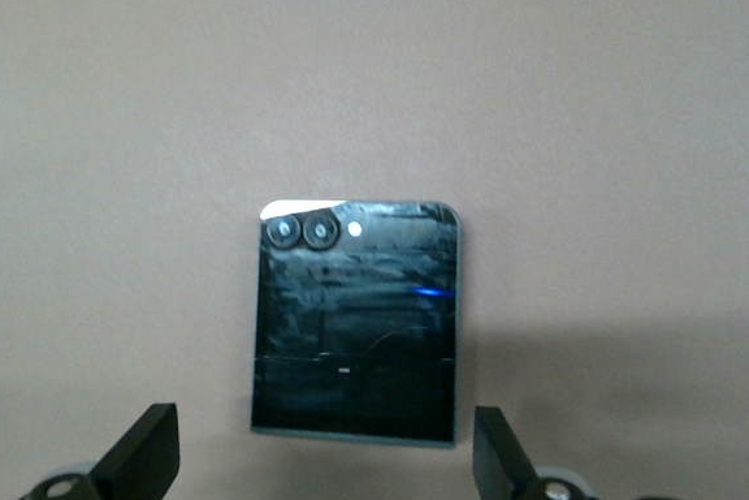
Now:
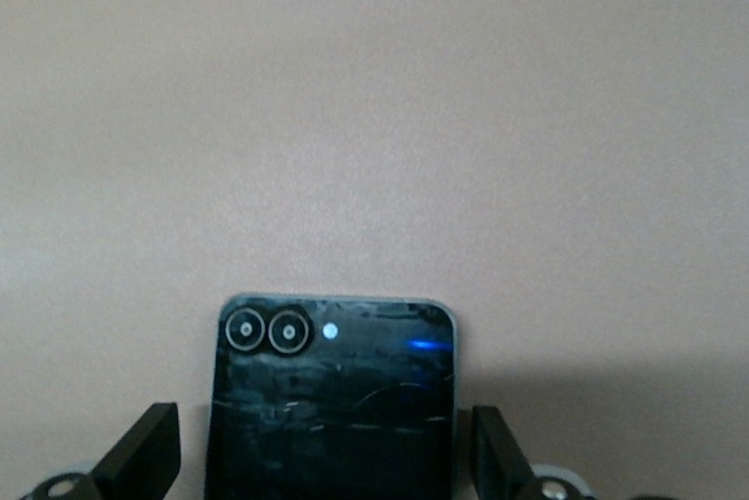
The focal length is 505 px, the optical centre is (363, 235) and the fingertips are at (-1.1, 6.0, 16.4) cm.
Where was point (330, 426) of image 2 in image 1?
[356, 306]
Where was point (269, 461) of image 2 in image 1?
[307, 335]
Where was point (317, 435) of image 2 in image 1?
[346, 314]
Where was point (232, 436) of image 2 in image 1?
[275, 316]
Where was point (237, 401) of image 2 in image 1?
[278, 288]
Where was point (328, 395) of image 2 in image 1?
[354, 281]
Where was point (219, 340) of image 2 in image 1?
[261, 239]
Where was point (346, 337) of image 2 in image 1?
[368, 234]
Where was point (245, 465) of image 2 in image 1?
[286, 338]
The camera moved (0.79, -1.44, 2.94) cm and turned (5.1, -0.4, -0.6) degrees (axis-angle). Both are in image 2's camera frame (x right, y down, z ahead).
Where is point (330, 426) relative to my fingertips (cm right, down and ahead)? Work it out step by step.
Same point in image 1: (356, 306)
Lens distortion: small
Without the rotation = (356, 306) rotated by (-5.1, 0.4, 0.6) degrees = (358, 352)
Parallax in y = 352 - 426 = -74 px
Pixels from centre = 352 - 235 = 117 px
Depth = (focal length * move down - pixels from centre * move ahead) / parallax = (505 * (-1.44) - 117 * 2.94) / (-74) = (-727.2 - 343.98) / (-74) = -1071.18 / (-74) = 14.5 cm
Right of the camera = (x - centre x) * depth / focal length = (330 - 363) * 14.5 / 505 = -0.9 cm
Down from the camera = (y - centre y) * depth / focal length = (426 - 235) * 14.5 / 505 = 5.5 cm
From the fingertips = (right, down, depth) - fingertips = (-0.9, 5.5, 14.5) - (-1.1, 6.0, 16.4) = (0.2, -0.5, -1.9) cm
Would the fingertips close on that exact spot? yes
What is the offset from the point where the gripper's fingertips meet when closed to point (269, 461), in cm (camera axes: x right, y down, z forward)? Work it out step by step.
Same point in image 1: (307, 335)
Lens distortion: small
Without the rotation = (307, 335) rotated by (-5.1, 0.4, 0.6) degrees = (308, 382)
Parallax in y = 382 - 461 = -79 px
Pixels from centre = 382 - 235 = 147 px
Depth = (focal length * move down - pixels from centre * move ahead) / parallax = (505 * (-1.44) - 147 * 2.94) / (-79) = (-727.2 - 432.18) / (-79) = -1159.38 / (-79) = 14.7 cm
Right of the camera = (x - centre x) * depth / focal length = (269 - 363) * 14.7 / 505 = -2.7 cm
Down from the camera = (y - centre y) * depth / focal length = (461 - 235) * 14.7 / 505 = 6.6 cm
From the fingertips = (right, down, depth) - fingertips = (-2.7, 6.6, 14.7) - (-1.1, 6.0, 16.4) = (-1.6, 0.6, -1.7) cm
Would the fingertips close on that exact spot? yes
